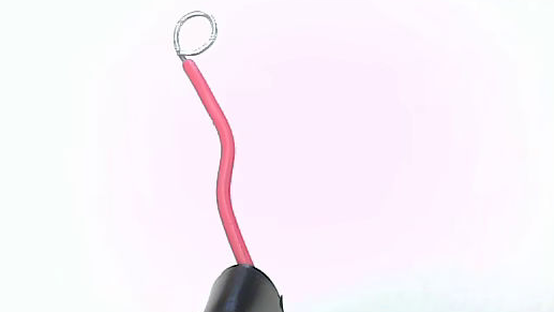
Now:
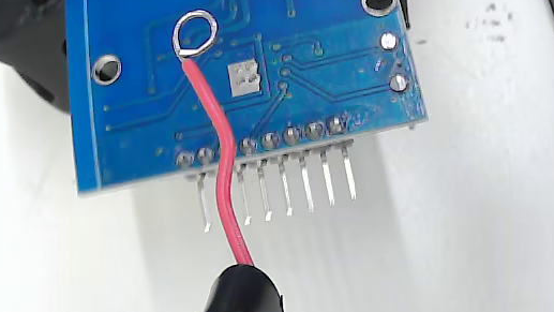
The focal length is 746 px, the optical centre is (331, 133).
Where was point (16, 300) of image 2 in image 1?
out of view
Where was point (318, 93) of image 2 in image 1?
out of view
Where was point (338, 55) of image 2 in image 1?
out of view
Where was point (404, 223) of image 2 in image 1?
out of view
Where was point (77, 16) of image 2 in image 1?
out of view
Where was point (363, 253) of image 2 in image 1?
out of view
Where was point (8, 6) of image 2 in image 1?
out of view
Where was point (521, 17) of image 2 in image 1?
out of view
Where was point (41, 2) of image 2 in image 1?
out of view
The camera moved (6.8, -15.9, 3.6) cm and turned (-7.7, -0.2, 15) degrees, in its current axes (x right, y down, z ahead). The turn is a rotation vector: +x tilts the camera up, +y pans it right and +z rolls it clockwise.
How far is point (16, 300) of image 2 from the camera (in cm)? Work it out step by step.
In image 1: out of view, so can't triangulate
Depth ≈ 25.1 cm
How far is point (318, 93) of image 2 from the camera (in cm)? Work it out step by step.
In image 1: out of view, so can't triangulate
Depth ≈ 16.8 cm
